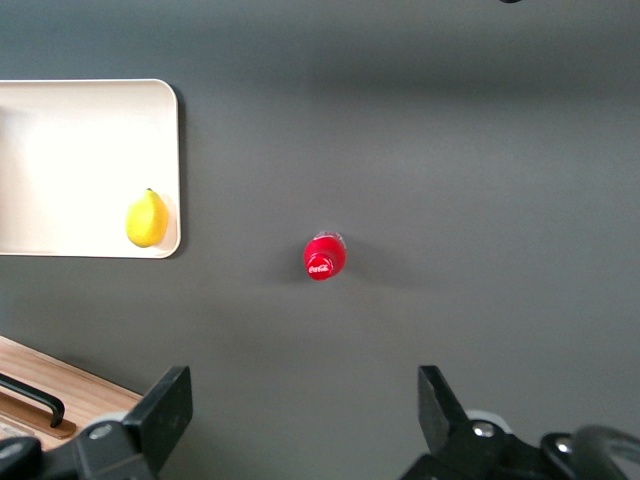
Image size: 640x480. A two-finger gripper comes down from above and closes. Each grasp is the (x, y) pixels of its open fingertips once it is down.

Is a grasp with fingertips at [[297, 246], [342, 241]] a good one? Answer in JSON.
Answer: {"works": false, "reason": "slips"}

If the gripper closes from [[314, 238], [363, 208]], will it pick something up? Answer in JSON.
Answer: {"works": false, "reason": "misses"}

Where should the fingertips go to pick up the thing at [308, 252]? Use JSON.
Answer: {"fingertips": [[300, 246], [343, 266]]}

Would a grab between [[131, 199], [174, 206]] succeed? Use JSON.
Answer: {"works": true}

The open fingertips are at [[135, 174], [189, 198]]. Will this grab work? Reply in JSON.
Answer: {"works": false, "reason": "slips"}

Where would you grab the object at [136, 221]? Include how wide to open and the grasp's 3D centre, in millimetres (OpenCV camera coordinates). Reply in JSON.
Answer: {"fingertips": [[123, 214], [179, 219]], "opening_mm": 86, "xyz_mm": [-259, -35, 575]}

